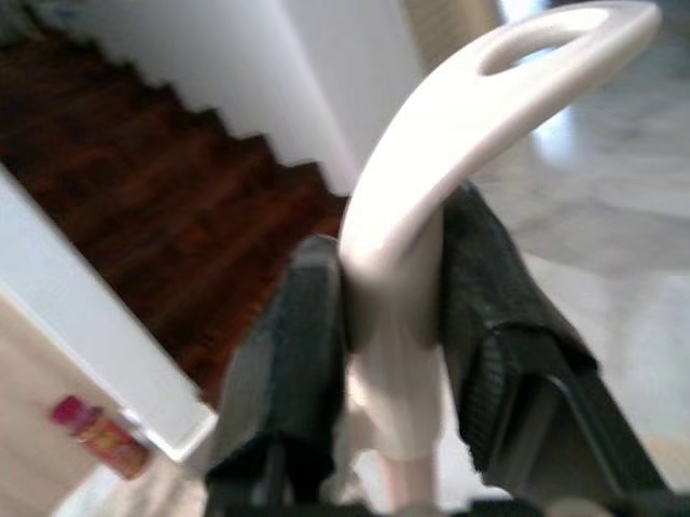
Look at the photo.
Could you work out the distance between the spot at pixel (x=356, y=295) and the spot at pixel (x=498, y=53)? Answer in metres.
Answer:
0.045
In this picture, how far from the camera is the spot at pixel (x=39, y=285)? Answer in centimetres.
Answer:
95.1
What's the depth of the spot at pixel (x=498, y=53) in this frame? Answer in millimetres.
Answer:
68
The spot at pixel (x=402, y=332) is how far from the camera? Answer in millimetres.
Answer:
81
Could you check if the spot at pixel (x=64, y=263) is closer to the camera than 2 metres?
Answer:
Yes
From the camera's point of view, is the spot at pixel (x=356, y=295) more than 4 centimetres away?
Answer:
Yes
